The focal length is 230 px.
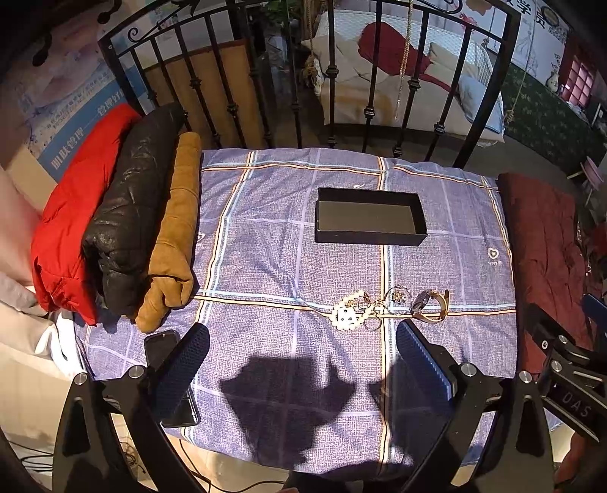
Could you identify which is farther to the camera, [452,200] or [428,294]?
[452,200]

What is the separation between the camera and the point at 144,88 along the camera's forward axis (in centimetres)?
57.1

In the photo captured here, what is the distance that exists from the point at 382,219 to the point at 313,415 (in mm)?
364

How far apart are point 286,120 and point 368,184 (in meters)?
1.223

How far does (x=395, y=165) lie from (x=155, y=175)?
1.688 ft

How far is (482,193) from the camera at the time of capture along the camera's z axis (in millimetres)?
438

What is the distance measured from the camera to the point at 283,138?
1293 millimetres

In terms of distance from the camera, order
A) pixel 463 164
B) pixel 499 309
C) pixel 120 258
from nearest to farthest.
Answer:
pixel 120 258
pixel 499 309
pixel 463 164

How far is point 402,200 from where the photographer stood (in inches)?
16.90

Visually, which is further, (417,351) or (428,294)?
(428,294)

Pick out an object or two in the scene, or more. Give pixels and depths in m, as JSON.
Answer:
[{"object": "plaid cloth", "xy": [266, 243], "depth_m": 0.416}, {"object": "black box", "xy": [370, 217], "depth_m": 0.435}, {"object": "phone", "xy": [161, 343], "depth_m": 0.327}, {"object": "watch", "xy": [429, 305], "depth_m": 0.353}]

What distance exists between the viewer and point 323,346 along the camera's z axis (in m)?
0.332

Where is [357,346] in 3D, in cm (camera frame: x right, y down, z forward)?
(8.3, 13.8, 33.0)

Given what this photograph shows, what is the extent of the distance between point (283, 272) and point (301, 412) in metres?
0.227

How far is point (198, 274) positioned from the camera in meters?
0.396

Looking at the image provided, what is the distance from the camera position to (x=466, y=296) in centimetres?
35.1

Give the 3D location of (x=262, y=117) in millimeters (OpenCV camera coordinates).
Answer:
(-138, -465, 677)

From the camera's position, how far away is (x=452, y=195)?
44.5 centimetres
